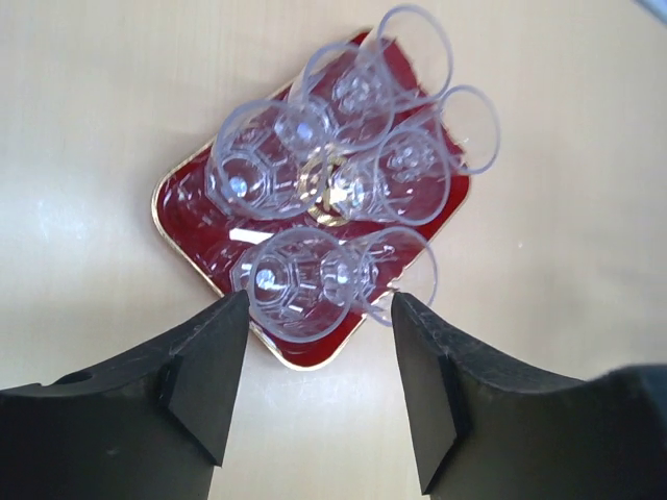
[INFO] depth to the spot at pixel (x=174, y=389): 0.082 metres
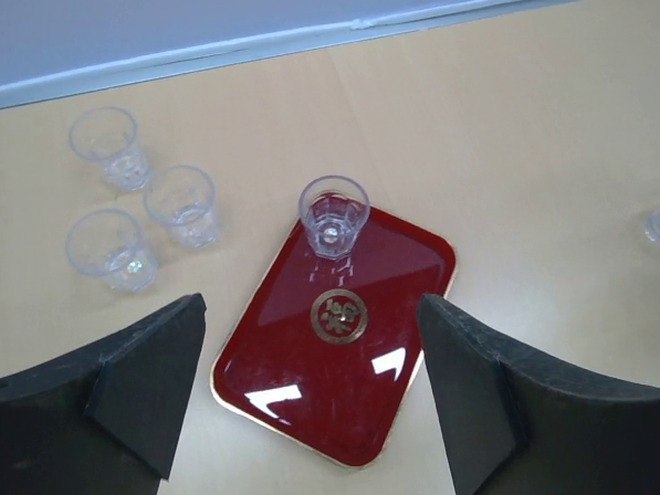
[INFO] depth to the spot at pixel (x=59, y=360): 0.090 metres
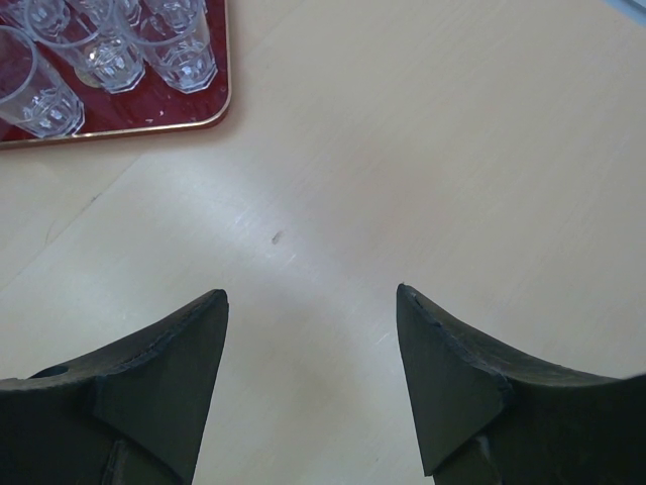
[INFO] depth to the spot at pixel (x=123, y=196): 0.331 metres
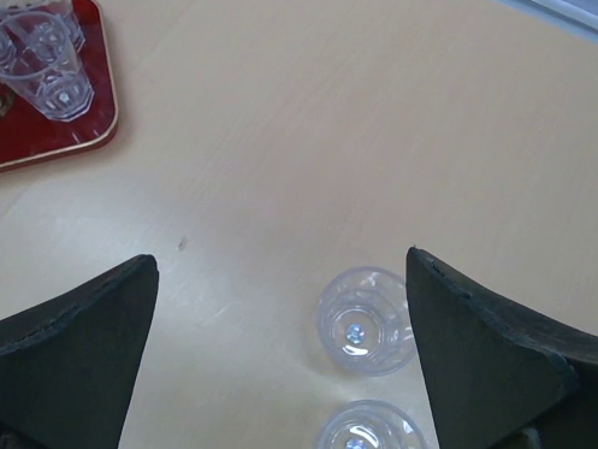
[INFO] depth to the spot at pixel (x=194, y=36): 0.439 metres
